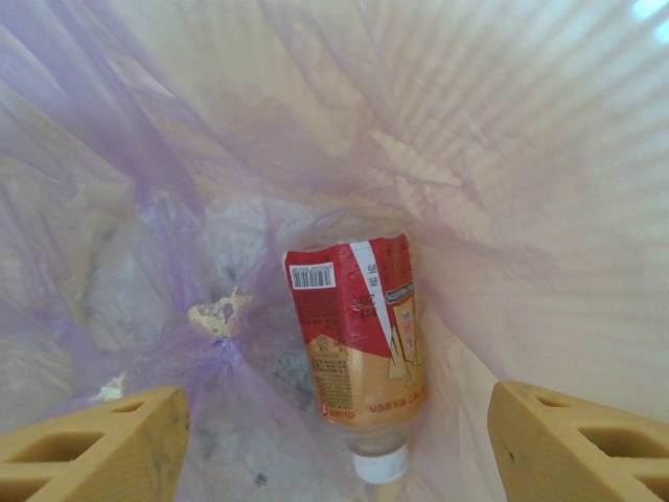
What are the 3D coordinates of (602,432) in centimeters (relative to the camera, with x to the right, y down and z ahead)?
(4.7, 3.1, 7.0)

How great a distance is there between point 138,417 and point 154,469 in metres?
0.012

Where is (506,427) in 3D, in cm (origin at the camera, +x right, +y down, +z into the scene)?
(3.7, 3.7, 8.5)

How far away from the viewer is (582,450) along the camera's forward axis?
0.062 meters

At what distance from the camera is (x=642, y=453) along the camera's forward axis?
6.8cm

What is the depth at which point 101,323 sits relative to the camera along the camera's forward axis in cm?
25.0

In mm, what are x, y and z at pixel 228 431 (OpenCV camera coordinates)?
(-62, 110, 250)

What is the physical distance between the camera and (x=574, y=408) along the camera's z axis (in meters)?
0.075

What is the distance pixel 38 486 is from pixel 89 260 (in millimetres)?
224

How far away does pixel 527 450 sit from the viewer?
0.077 metres

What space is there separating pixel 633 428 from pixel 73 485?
0.288ft

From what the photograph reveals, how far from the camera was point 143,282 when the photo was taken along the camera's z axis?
252mm

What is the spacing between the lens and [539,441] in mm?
71

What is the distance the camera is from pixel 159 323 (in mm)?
252

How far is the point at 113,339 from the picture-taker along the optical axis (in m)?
0.250
